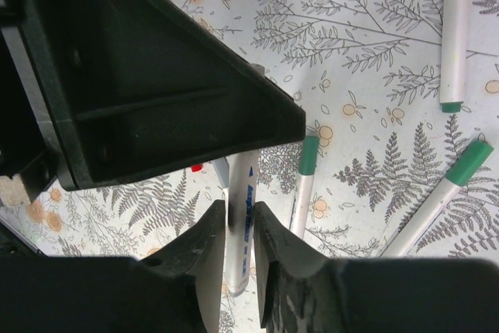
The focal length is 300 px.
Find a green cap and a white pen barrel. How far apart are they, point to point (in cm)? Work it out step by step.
Green cap: pixel (476, 154), depth ~ 19.4 cm
White pen barrel: pixel (445, 191), depth ~ 20.3 cm
Difference in the image plane ~ 2.9 cm
Depth difference = 20.3 - 19.4 = 0.9 cm
Total distance = sqrt(difference in the image plane**2 + depth difference**2) = sqrt(2.9**2 + 0.9**2) = 3.0 cm
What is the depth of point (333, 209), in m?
0.246
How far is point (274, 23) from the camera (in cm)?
23.7
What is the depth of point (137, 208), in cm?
33.2
